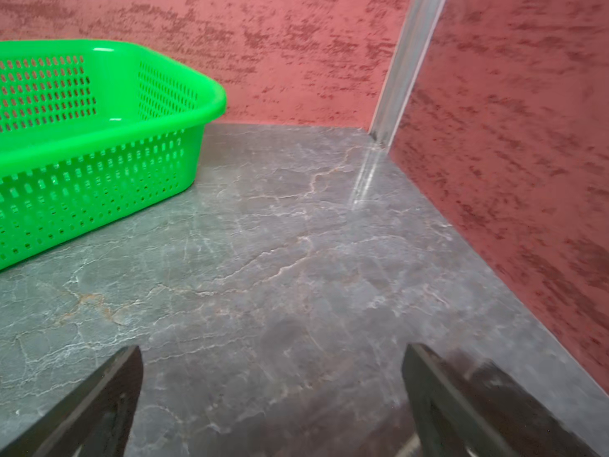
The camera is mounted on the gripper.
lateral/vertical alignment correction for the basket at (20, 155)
Left by 6 inches / up by 2 inches.

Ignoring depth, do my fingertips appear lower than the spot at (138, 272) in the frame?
Yes.

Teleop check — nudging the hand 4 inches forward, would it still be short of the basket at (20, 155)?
No.

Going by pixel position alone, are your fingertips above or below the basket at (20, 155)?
Below.

